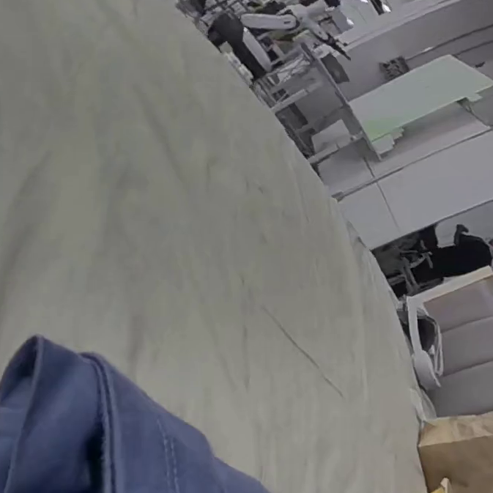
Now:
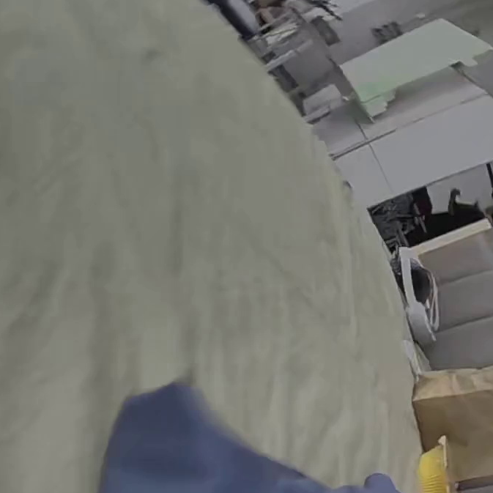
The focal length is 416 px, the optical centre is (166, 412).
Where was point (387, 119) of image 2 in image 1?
[395, 157]
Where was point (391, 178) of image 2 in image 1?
[399, 218]
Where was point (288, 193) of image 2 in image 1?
[308, 284]
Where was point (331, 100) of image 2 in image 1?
[339, 138]
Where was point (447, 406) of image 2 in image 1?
[449, 452]
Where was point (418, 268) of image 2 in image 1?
[424, 316]
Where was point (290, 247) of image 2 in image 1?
[311, 341]
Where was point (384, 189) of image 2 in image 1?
[391, 229]
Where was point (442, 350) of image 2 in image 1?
[446, 394]
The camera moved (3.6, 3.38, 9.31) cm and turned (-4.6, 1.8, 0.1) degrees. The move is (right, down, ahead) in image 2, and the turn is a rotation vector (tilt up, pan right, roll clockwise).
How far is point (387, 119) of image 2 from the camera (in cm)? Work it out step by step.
Match in image 1: (395, 157)
Lens distortion: too large to triangulate
Depth by eye ≈ 272.8 cm
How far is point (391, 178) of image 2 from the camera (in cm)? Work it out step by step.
Match in image 1: (399, 218)
Lens distortion: too large to triangulate
Depth by eye ≈ 245.5 cm
